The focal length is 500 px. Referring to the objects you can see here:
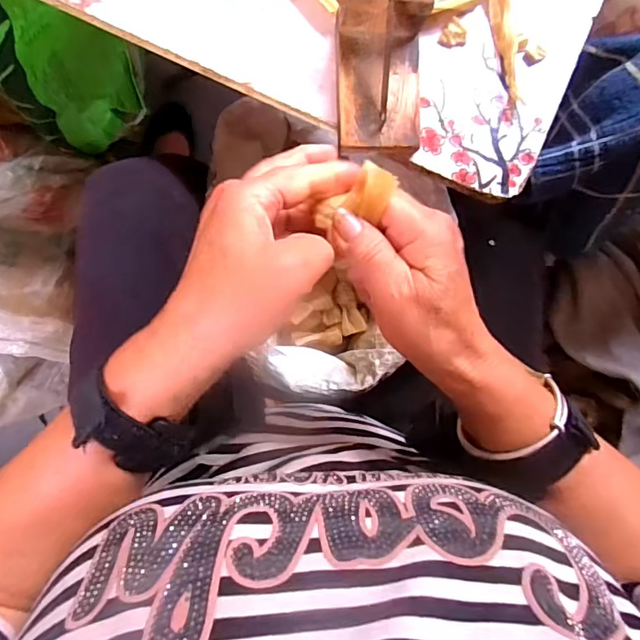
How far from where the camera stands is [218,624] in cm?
18.4

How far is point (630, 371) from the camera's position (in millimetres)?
643

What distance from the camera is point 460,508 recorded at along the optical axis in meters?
0.239

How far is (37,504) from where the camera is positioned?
24.9cm

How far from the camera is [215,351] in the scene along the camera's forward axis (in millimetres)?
223

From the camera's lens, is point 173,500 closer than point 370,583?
No

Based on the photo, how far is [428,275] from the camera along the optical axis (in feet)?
0.810

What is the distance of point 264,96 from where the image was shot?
379 millimetres

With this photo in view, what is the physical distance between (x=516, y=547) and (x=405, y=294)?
0.119m

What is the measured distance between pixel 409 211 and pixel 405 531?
14.9 centimetres

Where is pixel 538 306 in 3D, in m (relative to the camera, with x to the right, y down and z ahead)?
(0.213, -0.015, 0.508)

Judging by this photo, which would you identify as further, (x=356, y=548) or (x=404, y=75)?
(x=404, y=75)

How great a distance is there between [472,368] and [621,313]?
519 mm

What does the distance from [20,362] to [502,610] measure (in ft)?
1.794

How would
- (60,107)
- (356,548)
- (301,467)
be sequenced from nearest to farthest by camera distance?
(356,548), (301,467), (60,107)

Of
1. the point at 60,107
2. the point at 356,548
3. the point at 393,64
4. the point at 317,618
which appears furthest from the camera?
the point at 60,107

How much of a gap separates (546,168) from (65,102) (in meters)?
0.602

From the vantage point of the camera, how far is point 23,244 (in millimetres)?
601

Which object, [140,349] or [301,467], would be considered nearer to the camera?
[140,349]

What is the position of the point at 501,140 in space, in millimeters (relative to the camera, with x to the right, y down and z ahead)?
(143, -144, 400)

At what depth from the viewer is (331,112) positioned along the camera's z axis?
15.01 inches

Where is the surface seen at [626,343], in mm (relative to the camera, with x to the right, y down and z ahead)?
(391, 27, 674)

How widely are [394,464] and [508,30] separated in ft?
1.127
